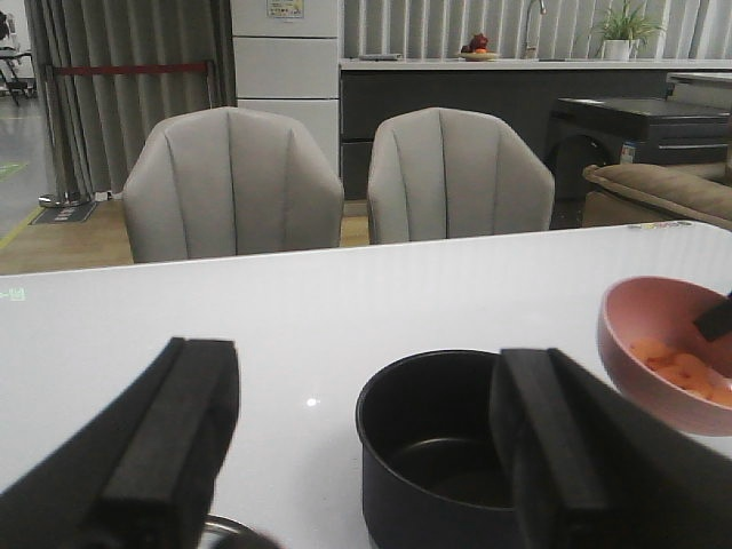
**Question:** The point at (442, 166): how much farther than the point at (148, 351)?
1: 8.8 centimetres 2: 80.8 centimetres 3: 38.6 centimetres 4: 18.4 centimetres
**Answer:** 2

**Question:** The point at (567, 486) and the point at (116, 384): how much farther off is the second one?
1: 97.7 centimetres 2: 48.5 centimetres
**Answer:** 2

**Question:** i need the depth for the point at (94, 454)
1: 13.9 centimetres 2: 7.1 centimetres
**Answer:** 2

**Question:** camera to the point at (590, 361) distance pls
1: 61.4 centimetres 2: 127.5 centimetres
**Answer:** 1

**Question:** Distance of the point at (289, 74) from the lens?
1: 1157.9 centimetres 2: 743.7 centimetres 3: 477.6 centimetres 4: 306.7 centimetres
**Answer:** 4

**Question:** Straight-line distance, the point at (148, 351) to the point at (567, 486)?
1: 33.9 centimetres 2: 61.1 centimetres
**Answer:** 2

